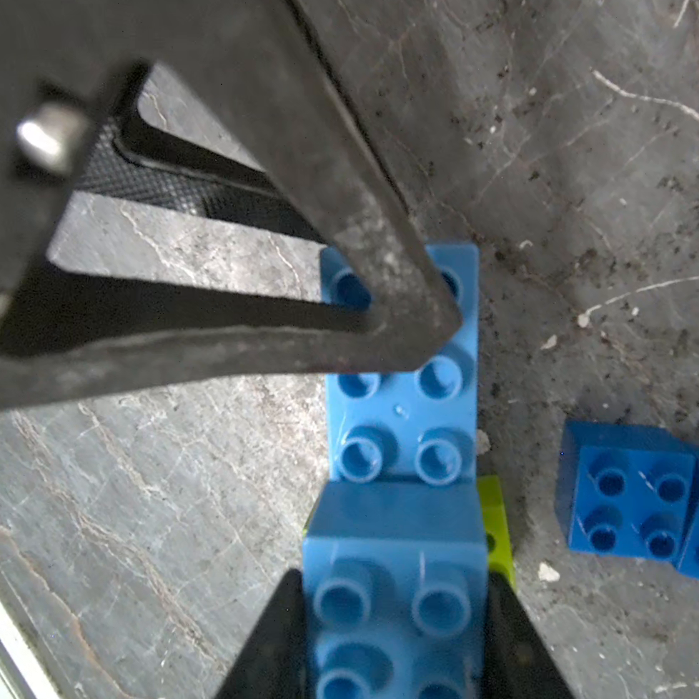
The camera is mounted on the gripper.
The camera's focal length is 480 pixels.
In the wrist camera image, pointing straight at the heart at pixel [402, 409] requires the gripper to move up.
